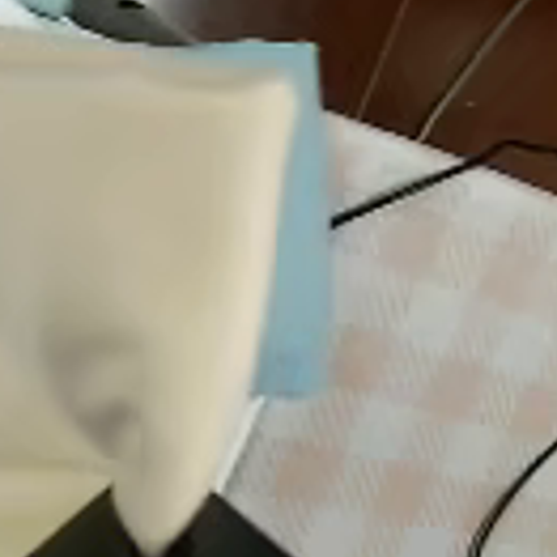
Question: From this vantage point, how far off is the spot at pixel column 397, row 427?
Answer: 60.3 centimetres

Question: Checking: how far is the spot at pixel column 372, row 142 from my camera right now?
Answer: 54.6 centimetres

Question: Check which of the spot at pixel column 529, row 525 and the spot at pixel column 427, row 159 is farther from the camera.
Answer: The spot at pixel column 529, row 525

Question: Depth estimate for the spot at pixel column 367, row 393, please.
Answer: 58.5 centimetres

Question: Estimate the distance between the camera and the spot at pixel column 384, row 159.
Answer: 55.2 centimetres

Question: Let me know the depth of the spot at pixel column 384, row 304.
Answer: 57.4 centimetres

